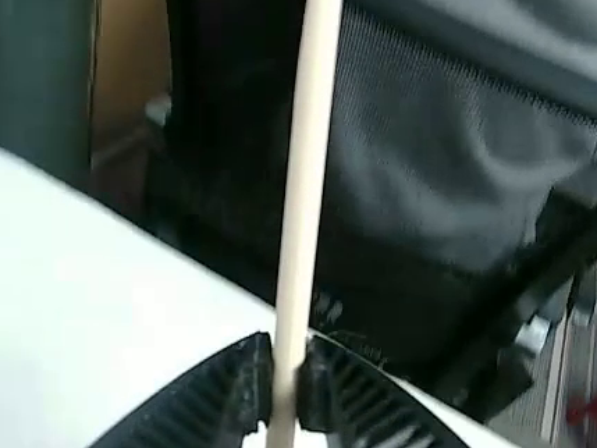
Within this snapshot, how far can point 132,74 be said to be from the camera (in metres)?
1.160

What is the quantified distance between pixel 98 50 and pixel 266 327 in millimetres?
811

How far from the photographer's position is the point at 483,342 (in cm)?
64.2

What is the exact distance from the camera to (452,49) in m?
0.389

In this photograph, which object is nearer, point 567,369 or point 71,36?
point 71,36

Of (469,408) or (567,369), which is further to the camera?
(567,369)

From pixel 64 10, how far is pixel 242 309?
75.2cm

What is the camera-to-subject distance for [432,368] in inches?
27.86

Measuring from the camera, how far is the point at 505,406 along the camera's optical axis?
747mm

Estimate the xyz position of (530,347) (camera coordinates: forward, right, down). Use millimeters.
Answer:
(630, 238, 126)

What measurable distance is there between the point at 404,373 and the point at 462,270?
0.582 ft

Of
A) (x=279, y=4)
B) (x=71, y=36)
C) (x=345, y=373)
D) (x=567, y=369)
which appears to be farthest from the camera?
(x=567, y=369)

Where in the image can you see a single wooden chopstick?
(308, 134)

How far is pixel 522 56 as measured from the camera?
1.264ft

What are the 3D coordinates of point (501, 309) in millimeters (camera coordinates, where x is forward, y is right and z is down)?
(611, 201, 85)

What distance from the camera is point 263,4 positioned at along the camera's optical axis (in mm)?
509

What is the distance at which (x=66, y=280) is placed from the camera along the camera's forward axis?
1.236ft

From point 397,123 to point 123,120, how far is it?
31.79 inches
